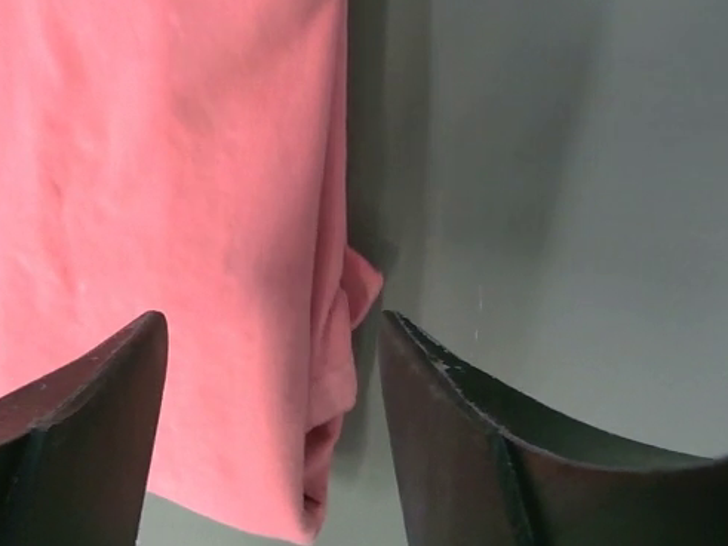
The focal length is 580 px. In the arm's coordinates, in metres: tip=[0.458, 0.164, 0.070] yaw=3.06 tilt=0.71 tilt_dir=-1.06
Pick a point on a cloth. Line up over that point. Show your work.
Cloth: pixel (80, 82)
Where the gripper would land: (302, 294)
Error right in the image ≈ -0.080 m
Error up in the image ≈ 0.058 m
Image right, in the arm's axes = (cos(yaw), sin(yaw)) = (cos(3.06), sin(3.06)) = (-0.997, 0.082)
Image up, in the arm's axes = (-sin(yaw), cos(yaw)) = (-0.082, -0.997)
Move = error right × image right + error up × image up = -0.080 × (-0.997, 0.082) + 0.058 × (-0.082, -0.997) = (0.075, -0.064) m
New position = tip + move = (0.458, 0.164) + (0.075, -0.064) = (0.533, 0.100) m
Length of the move = √(0.075² + (-0.064)²) = 0.099 m
Lined up to begin with (within 0.02 m)? 0.099 ≥ 0.02, so no
